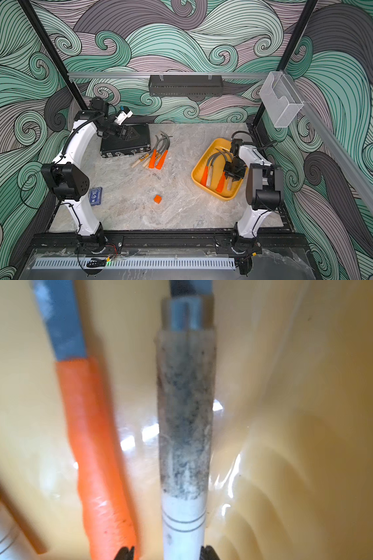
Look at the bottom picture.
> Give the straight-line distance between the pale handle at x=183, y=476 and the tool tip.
About 3.4 centimetres.
